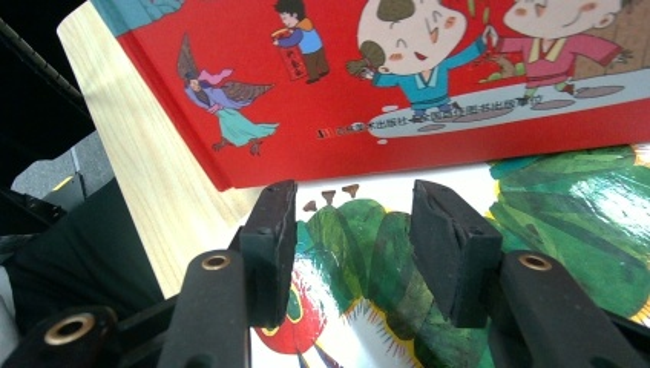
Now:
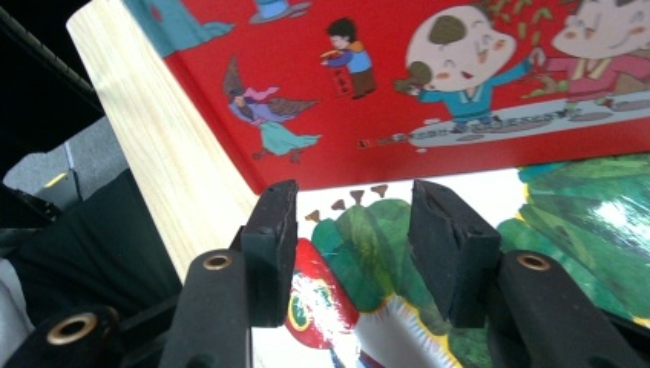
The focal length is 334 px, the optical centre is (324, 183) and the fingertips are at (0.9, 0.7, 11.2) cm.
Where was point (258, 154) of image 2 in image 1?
[218, 145]
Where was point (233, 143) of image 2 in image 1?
[193, 133]
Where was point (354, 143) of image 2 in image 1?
[313, 133]
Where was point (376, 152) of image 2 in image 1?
[336, 143]
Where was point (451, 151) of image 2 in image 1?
[413, 142]
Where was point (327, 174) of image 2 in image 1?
[287, 168]
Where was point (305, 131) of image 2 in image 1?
[263, 119]
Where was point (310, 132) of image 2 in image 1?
[268, 120]
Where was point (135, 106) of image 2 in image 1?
[120, 110]
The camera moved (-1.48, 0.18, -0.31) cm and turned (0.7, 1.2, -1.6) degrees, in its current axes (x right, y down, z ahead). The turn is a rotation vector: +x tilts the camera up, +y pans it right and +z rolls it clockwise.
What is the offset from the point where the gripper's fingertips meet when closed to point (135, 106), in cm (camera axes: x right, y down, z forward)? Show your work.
Match in image 1: (120, 110)
Lens distortion: small
Without the rotation = (120, 110) rotated by (-0.7, -1.2, 1.6) degrees = (113, 108)
Parallax in x = 113 − 135 = -22 px
Pixels from centre = 113 − 324 = -211 px
Depth = (focal length × move right − pixels from centre × move ahead) ÷ parallax = (334 × (-1.48) − (-211) × (-0.31)) ÷ (-22) = (-494.32 − 65.41) ÷ (-22) = -559.73 ÷ (-22) = 25.4 cm
Right of the camera = (x − centre x) × depth ÷ focal length = (135 − 324) × 25.4 ÷ 334 = -14.4 cm
Down from the camera = (y − centre y) × depth ÷ focal length = (106 − 183) × 25.4 ÷ 334 = -5.9 cm
Offset = (right, down, depth) − fingertips = (-14.4, -5.9, 25.4) − (0.9, 0.7, 11.2) = (-15.3, -6.6, 14.2) cm
Is that point where the fingertips would close? no
